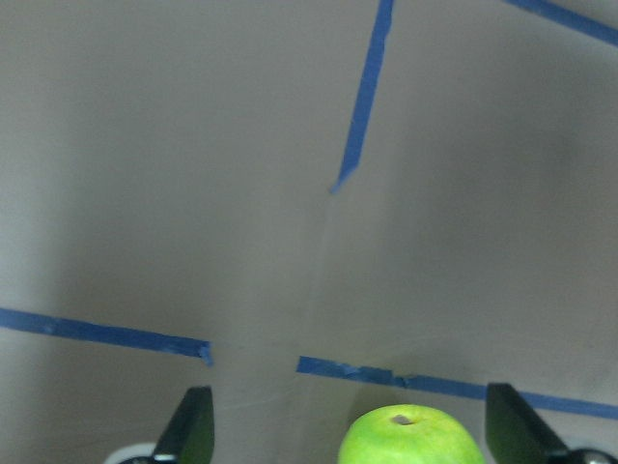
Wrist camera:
From the jaws, how far left or right is the apple?
A: left by 36 mm
B: right by 36 mm
Answer: B
Relative to the claw's center line in the wrist camera, how far up or down is the apple?
A: up by 67 mm
B: down by 67 mm
Answer: B
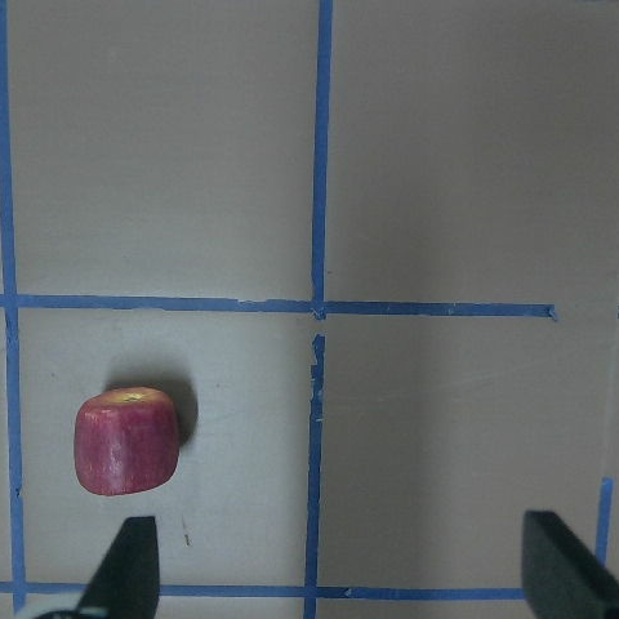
From the jaws, how far left or right is the apple near [127, 444]?
A: right by 126 mm
B: left by 126 mm
Answer: B
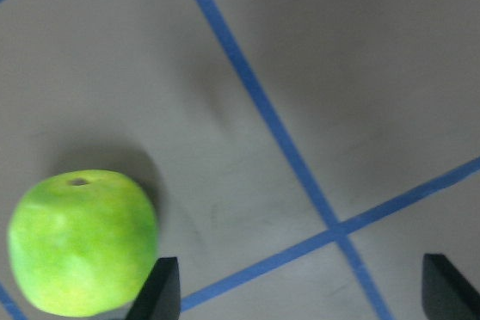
From the jaws, how far left or right is the apple?
A: right by 111 mm
B: left by 111 mm
Answer: B
